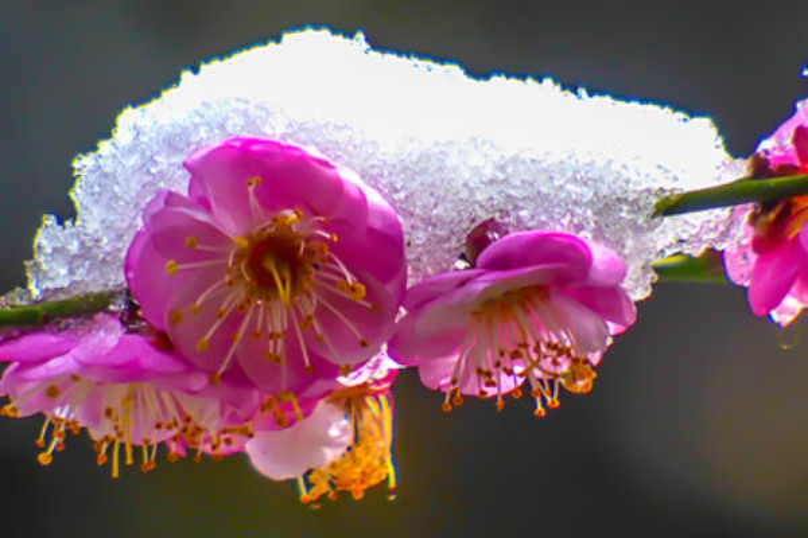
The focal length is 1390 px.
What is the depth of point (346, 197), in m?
0.115
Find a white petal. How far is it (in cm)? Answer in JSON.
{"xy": [302, 444], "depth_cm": 14.1}
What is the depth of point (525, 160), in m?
0.123
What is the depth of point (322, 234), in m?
0.120
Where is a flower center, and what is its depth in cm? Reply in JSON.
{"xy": [276, 288], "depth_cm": 12.2}
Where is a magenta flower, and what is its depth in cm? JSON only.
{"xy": [270, 265], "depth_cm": 12.0}
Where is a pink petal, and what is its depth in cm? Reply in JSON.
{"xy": [148, 279], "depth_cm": 11.6}
